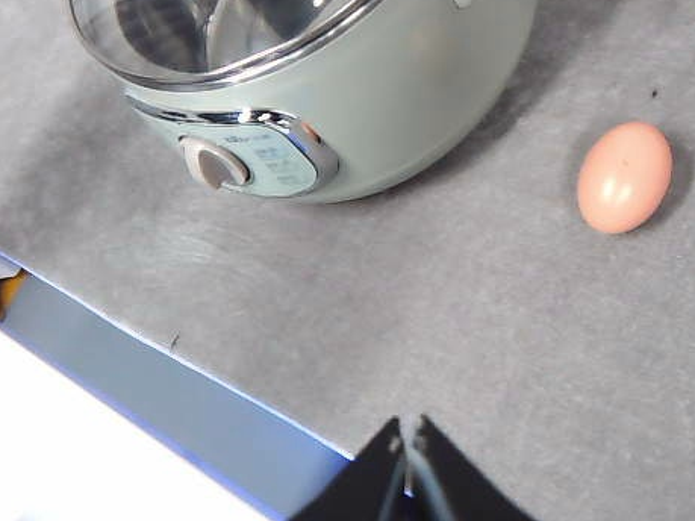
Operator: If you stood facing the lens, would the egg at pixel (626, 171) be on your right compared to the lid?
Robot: no
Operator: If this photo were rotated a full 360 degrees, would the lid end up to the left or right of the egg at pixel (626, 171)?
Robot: left
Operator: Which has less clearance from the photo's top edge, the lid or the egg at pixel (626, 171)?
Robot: the lid
